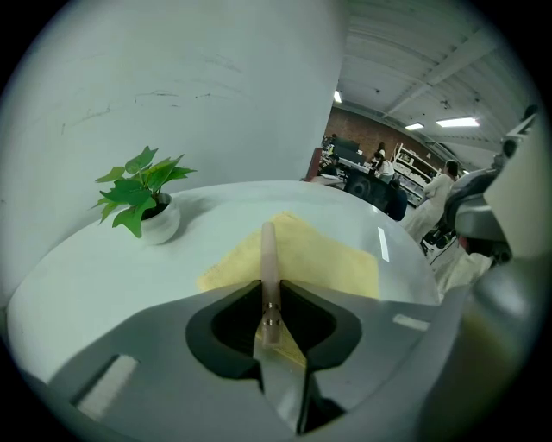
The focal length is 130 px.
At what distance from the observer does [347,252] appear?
16.0 cm

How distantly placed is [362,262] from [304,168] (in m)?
1.263

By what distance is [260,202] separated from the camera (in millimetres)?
231

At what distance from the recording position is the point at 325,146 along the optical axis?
3.073m

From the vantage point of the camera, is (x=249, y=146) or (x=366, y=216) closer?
(x=366, y=216)

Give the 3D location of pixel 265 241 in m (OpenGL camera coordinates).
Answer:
(-0.009, -0.026, -0.145)

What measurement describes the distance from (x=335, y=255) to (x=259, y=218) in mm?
120

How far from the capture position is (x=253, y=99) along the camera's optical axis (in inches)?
13.15

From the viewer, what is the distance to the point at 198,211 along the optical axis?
185mm

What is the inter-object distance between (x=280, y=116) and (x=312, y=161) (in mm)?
1004

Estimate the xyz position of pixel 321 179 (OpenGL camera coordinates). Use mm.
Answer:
(579, 472, -1464)

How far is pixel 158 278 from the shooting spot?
0.101m

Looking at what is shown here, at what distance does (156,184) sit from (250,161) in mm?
431

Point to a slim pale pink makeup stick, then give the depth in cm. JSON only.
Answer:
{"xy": [268, 259], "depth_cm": 13.3}

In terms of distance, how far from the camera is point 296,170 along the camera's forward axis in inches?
40.67

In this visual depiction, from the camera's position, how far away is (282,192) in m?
0.273

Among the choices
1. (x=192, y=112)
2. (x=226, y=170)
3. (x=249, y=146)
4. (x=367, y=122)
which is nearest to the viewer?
(x=192, y=112)

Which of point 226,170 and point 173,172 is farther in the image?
point 226,170
